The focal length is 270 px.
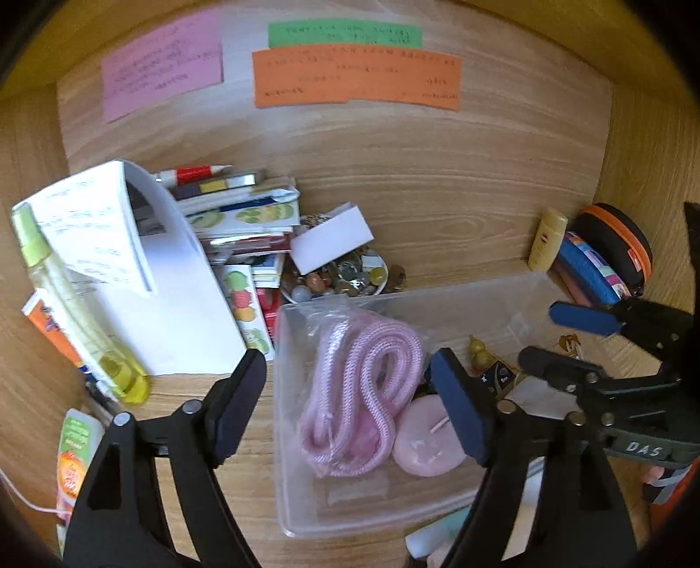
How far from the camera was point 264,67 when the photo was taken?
0.587 ft

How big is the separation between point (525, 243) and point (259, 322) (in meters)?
0.391

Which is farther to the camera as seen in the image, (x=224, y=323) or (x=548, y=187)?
(x=548, y=187)

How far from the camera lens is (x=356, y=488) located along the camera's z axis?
0.157 metres

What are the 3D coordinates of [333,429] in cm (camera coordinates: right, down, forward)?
(-1.1, 8.9, 14.6)

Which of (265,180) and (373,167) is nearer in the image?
(265,180)

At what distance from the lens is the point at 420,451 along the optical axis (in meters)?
0.147

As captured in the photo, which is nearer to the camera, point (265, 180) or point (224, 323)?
point (224, 323)

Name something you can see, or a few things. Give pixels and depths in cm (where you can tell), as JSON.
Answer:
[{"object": "pink candle", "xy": [427, 450], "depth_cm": 14.6}, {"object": "clear plastic bin", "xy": [481, 302]}, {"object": "wooden bench", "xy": [438, 184], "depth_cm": 28.5}, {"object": "coiled pink rope", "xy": [359, 393]}]

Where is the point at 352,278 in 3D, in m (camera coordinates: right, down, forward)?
(0.001, -0.005, 0.248)

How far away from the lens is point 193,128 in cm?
19.9

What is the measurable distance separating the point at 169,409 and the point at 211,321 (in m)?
0.111

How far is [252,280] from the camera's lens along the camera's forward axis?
19.6cm

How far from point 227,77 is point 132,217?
188mm

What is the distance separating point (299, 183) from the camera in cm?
26.2

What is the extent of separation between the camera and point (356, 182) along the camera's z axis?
0.271 m

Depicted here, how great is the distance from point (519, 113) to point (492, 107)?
0.142 ft

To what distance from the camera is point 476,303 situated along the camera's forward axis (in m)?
0.230
